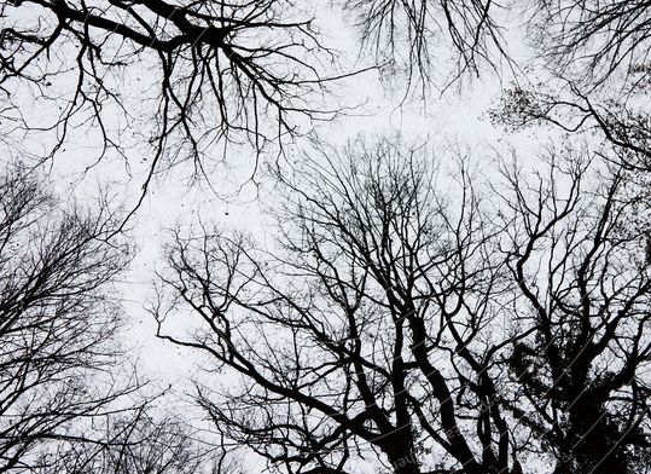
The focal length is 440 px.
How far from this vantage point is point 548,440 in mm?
6168

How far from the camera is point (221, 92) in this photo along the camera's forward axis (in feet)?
16.4

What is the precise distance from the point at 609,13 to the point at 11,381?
27.2 ft

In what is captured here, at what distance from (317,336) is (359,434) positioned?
1.48 meters

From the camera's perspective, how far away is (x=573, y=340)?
636 cm

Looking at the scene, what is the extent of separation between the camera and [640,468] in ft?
19.1

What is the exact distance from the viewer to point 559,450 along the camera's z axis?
599 centimetres

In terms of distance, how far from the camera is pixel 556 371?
6403 millimetres

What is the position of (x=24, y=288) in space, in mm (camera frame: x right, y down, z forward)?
(-3862, 651, 6116)

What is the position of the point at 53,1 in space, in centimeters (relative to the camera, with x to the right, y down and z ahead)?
(-254, -223, 428)

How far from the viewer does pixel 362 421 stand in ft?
20.9

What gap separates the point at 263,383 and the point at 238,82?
4.04 metres

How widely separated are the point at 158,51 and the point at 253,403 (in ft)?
15.9

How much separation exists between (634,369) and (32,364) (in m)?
8.11

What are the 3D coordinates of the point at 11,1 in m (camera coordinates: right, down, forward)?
(-2.85, -2.17, 4.19)

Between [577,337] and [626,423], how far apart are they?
1315mm

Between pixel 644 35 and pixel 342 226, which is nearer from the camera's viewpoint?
pixel 644 35

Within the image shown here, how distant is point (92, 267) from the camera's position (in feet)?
20.2

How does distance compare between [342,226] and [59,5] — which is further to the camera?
[342,226]

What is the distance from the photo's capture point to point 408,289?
22.1 ft
